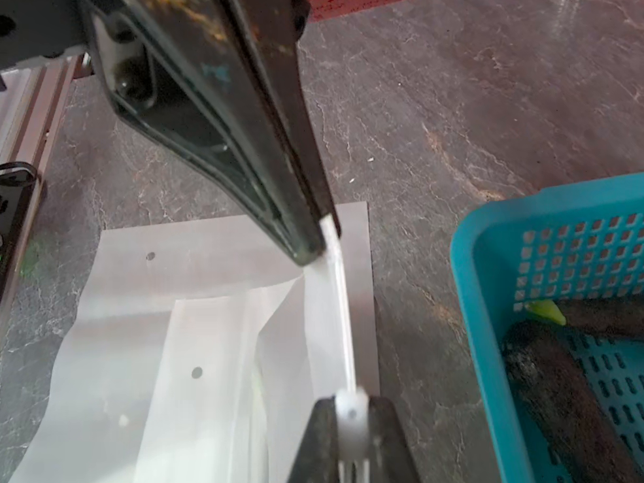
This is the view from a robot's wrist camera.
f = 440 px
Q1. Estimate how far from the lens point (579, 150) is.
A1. 15.2 in.

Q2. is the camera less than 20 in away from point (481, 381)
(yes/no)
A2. Yes

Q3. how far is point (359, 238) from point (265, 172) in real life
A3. It's about 11.5 in.

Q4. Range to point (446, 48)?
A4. Estimated at 19.0 in.

